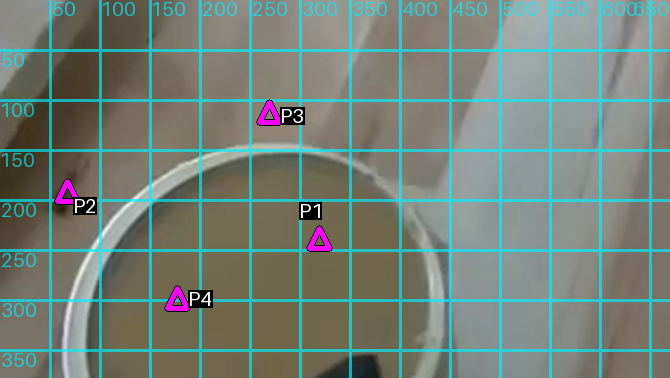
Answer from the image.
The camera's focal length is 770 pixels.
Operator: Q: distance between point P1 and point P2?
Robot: roughly 0.155m
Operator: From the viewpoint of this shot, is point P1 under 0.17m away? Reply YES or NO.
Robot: YES
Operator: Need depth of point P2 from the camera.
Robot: It's about 0.261m away.
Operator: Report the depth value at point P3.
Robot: Roughly 0.262m from the viewpoint.
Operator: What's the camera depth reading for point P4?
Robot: Looks like 0.128m.
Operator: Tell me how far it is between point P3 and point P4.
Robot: Best guess: 0.140m.
